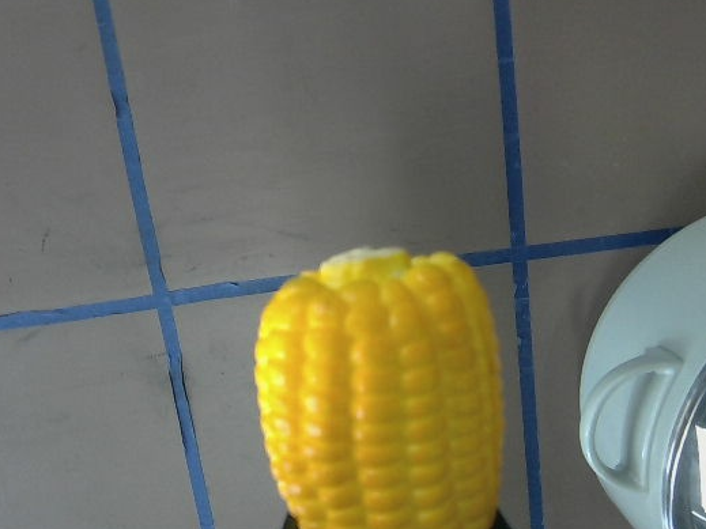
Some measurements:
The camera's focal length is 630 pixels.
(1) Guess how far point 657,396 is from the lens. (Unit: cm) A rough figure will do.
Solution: The camera is 31 centimetres from point 657,396.
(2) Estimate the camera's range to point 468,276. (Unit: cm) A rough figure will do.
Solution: The depth is 12 centimetres.
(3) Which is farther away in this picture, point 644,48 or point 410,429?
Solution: The more distant is point 644,48.
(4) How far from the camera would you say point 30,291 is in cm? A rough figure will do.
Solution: Depth: 42 centimetres.
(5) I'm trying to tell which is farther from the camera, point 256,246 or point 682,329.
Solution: That's point 256,246.
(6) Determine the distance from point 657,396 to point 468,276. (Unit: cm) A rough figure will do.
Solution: About 24 centimetres.
